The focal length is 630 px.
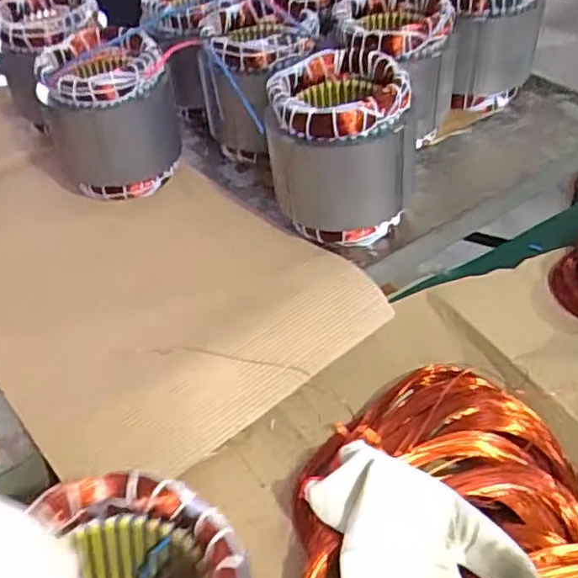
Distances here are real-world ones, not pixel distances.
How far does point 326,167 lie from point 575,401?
1.068 ft

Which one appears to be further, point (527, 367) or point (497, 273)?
point (497, 273)

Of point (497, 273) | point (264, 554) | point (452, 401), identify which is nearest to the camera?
point (264, 554)

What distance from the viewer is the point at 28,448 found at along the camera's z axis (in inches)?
21.57

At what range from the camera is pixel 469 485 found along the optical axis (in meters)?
0.49

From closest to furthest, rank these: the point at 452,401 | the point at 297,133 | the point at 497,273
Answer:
the point at 452,401 < the point at 297,133 < the point at 497,273

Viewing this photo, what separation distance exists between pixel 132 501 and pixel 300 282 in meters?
0.33

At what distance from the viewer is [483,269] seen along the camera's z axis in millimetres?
753

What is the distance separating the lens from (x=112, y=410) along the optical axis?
0.56 m

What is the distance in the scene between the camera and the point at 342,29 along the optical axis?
79.1 cm

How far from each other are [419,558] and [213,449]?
201 mm

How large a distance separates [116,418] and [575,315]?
499 mm

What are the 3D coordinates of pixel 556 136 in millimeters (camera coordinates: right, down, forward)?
(361, -205, 873)

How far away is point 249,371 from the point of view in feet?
1.92

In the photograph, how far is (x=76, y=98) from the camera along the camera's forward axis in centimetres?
72.7

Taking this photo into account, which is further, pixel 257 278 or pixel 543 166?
pixel 543 166

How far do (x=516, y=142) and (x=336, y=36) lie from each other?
11.06 inches

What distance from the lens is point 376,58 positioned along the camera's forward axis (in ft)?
2.35

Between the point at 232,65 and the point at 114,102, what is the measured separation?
153mm

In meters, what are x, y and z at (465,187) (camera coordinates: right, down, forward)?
(0.222, -0.128, 0.807)

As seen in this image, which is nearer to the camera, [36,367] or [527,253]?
[36,367]

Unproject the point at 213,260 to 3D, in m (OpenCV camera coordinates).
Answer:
(-0.085, -0.032, 0.705)

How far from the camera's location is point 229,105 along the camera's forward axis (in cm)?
78.3
